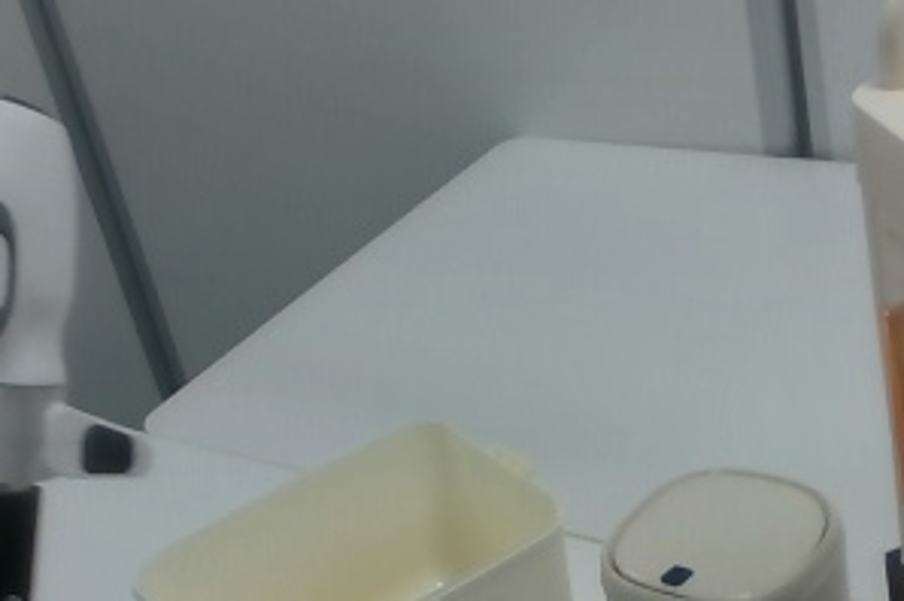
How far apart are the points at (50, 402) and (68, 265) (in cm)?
6.6
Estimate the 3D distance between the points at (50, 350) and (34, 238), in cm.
5.6
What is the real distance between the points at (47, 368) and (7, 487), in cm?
6.0
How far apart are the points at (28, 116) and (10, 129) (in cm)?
1.2
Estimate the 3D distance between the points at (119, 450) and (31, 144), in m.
0.16
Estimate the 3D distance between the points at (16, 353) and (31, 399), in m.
0.02
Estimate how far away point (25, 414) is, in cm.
86.5
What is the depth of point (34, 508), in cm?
89.2
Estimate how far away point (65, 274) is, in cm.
87.8
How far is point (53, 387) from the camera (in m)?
0.88
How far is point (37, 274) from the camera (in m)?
0.86
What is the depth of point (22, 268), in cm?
85.0
